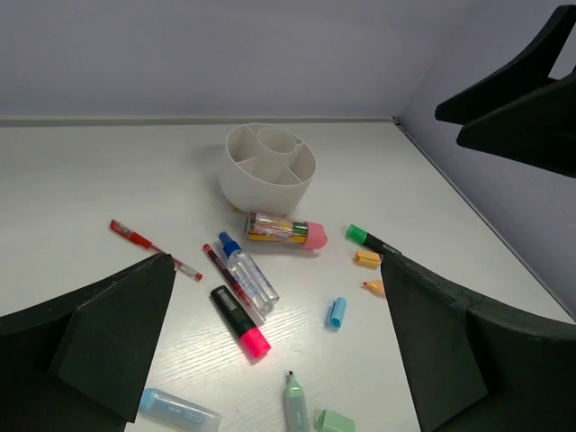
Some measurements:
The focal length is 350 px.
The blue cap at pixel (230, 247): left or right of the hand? left
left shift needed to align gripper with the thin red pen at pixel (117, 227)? Yes.
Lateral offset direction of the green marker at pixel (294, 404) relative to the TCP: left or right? right
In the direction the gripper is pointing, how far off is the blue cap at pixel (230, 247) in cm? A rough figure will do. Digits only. 20
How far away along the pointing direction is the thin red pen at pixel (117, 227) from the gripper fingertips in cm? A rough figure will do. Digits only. 21
